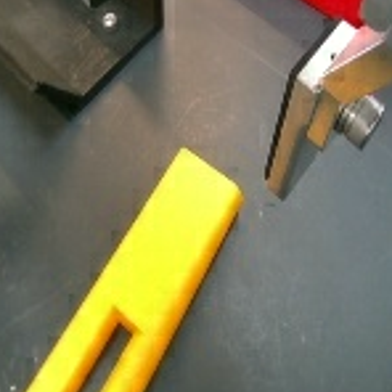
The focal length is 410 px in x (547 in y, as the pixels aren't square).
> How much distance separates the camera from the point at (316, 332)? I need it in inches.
8.1 in
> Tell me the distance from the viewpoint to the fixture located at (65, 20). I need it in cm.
27.9 cm
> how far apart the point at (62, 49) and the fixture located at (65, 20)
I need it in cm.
2.2 cm
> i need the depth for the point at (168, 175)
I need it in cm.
22.0 cm
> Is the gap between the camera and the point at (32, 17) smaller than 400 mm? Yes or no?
Yes
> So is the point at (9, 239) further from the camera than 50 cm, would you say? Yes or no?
No
